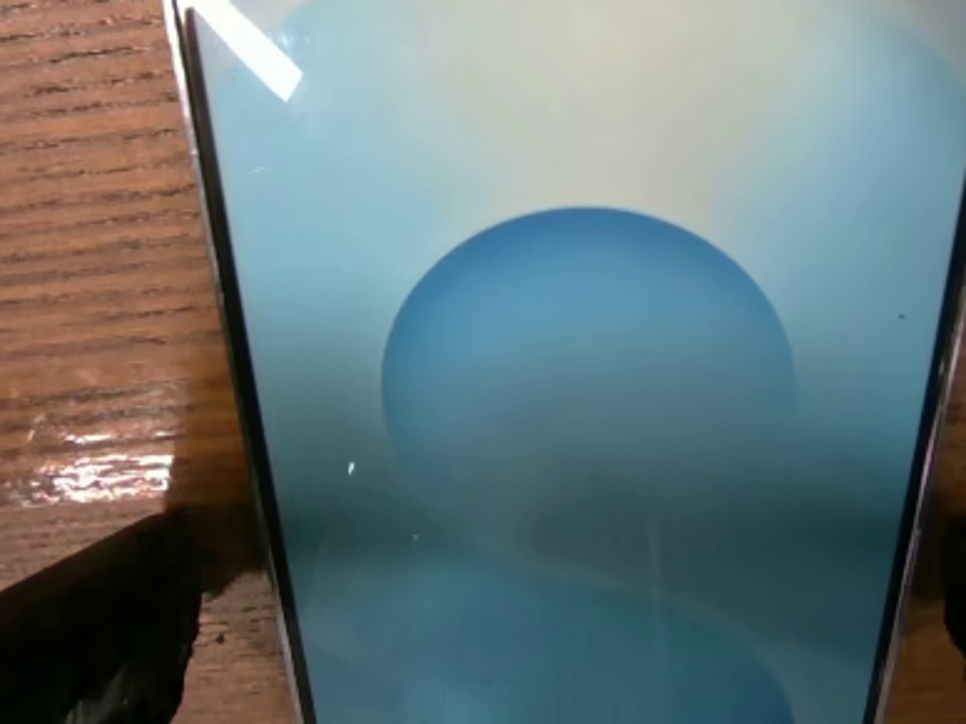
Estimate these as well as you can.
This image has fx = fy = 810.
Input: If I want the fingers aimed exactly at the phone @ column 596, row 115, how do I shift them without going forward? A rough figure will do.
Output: 0 cm right, then 5 cm up
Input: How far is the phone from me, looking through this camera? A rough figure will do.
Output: Approx. 7 cm
